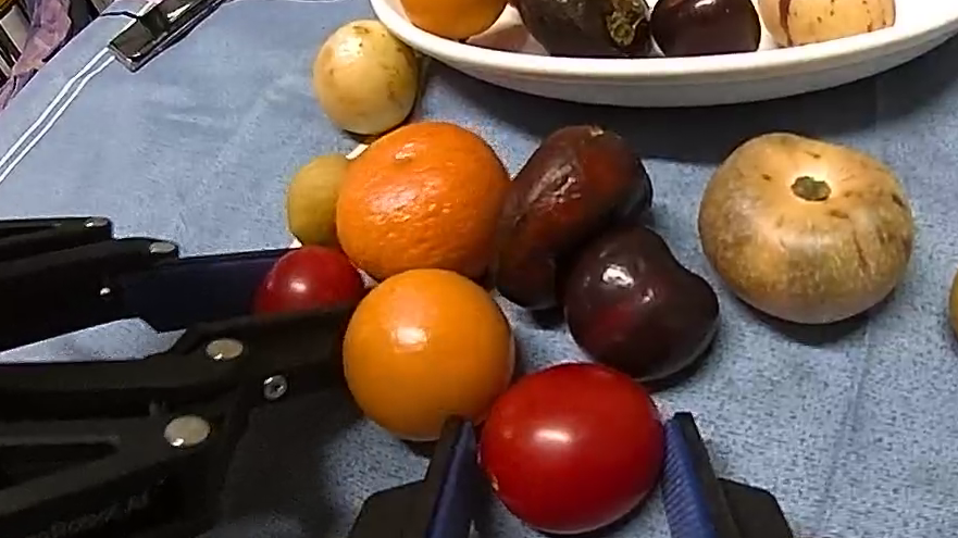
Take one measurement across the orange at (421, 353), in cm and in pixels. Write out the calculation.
Real span ≈ 3.5 cm
Opposite edges: (347, 385), (507, 318)
Span in pixels = sqrt((507 - 347)^2 + (385 - 318)^2) = 173 px
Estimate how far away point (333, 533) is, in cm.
13.1
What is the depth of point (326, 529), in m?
0.132
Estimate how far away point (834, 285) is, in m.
0.119
